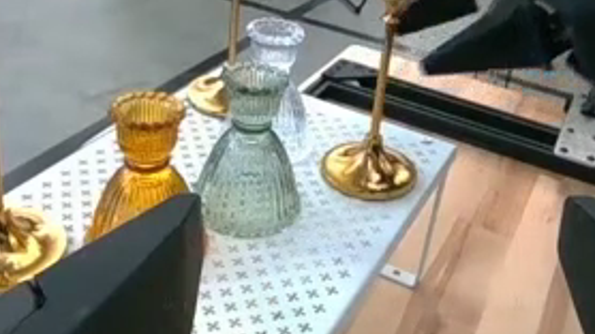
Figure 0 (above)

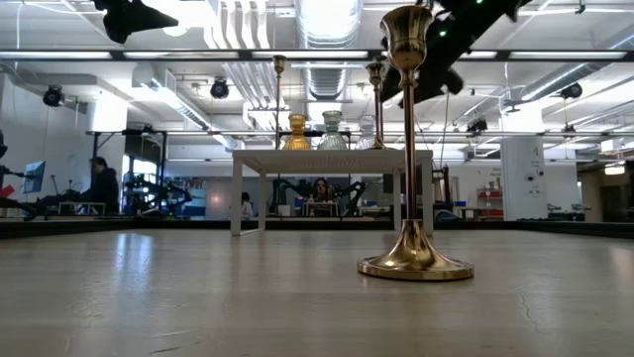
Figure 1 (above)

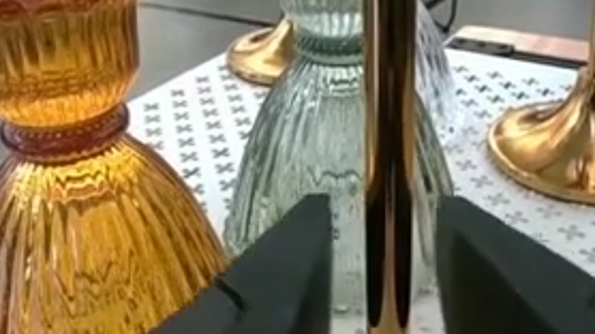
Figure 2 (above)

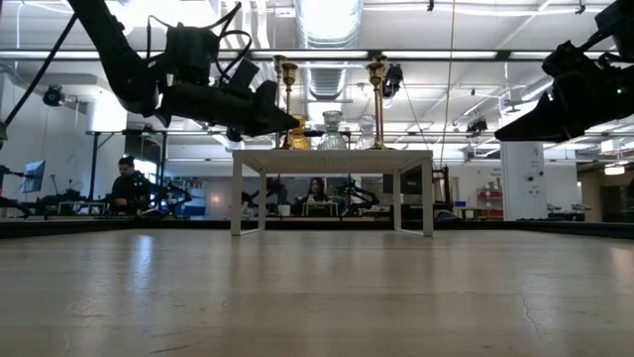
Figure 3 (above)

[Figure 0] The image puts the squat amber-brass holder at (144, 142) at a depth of three hundred thirty-four millimetres.
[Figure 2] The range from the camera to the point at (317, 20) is one hundred sixty-four millimetres.
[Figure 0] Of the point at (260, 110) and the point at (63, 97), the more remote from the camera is the point at (63, 97).
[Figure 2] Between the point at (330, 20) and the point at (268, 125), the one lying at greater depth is the point at (268, 125).
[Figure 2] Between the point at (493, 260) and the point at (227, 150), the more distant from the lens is the point at (227, 150).
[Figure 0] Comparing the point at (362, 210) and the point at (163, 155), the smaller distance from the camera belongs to the point at (163, 155).
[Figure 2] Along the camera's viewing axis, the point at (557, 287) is seventy-four millimetres out.
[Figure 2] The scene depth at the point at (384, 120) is ninety-five millimetres.
